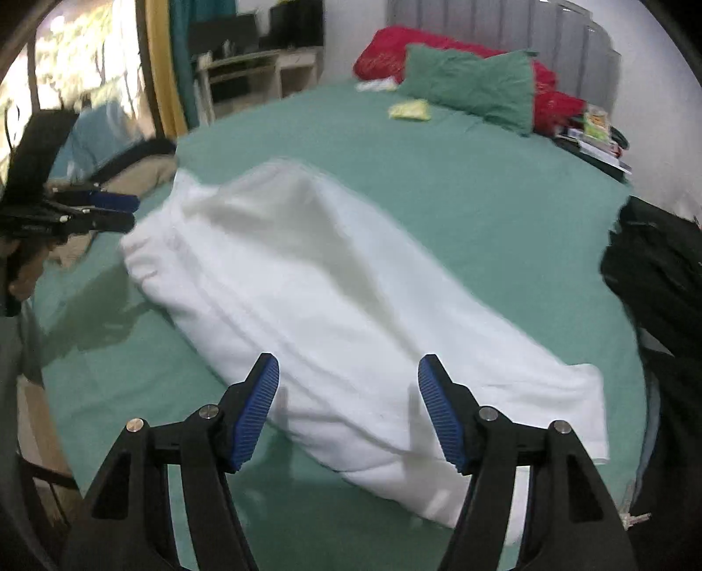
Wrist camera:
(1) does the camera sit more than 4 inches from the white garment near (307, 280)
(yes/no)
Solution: yes
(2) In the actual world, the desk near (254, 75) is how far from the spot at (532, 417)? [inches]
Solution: Around 87.1 inches.
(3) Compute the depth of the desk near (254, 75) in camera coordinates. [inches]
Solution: It's roughly 54.7 inches from the lens.
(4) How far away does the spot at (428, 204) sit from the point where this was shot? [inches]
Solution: 13.3 inches or so.
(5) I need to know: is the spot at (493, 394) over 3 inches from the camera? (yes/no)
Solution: yes
